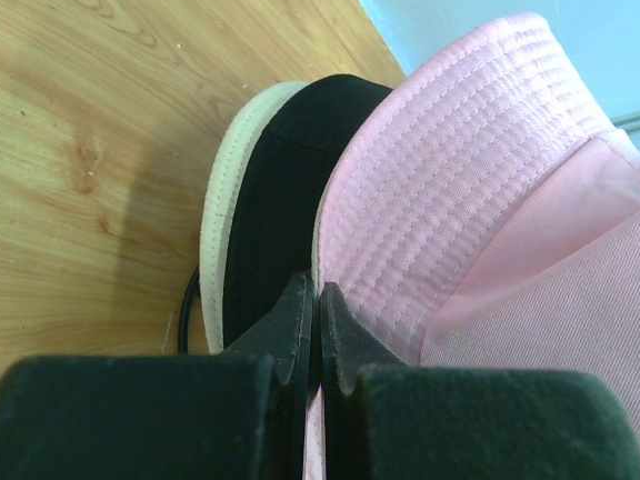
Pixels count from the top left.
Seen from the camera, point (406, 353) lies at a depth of 17.0cm.
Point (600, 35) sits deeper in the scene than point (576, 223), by 49.2cm.
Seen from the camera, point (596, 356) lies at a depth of 15.4cm.
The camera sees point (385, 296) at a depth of 17.0cm.
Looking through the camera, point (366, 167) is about 15.3cm away.
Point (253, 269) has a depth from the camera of 16.1cm.
